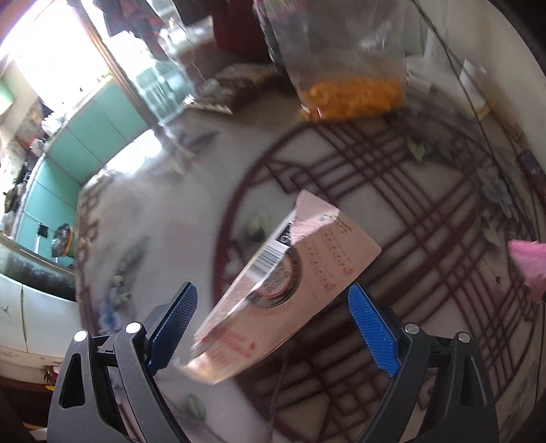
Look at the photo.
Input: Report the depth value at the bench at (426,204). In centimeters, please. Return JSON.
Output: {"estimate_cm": 17.8}
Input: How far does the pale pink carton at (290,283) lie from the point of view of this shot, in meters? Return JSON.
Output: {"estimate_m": 0.132}
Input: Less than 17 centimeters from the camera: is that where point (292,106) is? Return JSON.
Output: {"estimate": false}
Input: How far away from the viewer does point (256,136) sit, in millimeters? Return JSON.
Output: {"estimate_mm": 254}
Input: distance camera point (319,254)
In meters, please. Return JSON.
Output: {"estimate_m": 0.142}
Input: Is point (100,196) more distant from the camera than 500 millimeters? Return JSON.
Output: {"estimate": false}
